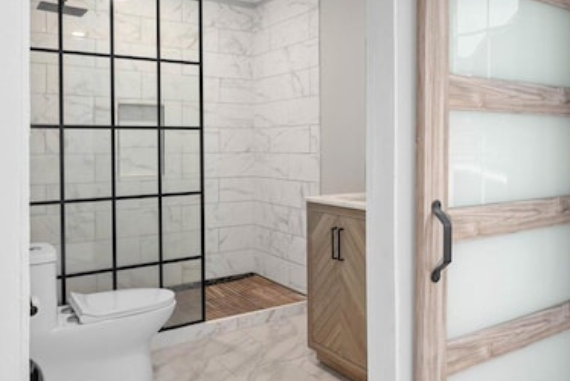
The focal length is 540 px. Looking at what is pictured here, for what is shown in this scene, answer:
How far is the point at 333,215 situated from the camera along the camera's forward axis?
276cm

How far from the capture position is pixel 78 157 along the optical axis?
3162mm

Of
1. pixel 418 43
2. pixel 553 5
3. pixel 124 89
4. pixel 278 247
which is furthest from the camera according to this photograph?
pixel 278 247

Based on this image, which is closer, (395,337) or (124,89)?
(395,337)

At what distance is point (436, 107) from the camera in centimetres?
154

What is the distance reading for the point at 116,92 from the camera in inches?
128

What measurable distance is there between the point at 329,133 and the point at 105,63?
1510 mm

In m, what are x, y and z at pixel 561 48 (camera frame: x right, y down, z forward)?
(1.06, -0.55, 1.90)

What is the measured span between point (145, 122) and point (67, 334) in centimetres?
128

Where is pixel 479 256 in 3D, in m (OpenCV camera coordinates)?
(0.65, 0.22, 1.72)

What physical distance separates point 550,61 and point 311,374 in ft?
6.58

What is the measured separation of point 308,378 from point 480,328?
4.48 feet

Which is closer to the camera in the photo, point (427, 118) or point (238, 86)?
point (427, 118)

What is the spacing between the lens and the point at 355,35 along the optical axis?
11.5 feet

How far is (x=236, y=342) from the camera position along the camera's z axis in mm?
3491

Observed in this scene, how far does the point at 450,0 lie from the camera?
158 cm

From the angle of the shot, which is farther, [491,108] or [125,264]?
[125,264]

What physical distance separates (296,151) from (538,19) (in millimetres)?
2613

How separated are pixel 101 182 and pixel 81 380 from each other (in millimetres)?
1073

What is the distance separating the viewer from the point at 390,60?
1.55 meters

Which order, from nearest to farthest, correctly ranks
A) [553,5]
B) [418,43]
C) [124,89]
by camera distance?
[418,43] → [553,5] → [124,89]

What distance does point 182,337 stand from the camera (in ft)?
11.5

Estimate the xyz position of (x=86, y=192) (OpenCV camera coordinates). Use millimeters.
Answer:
(-1090, 4, 3198)
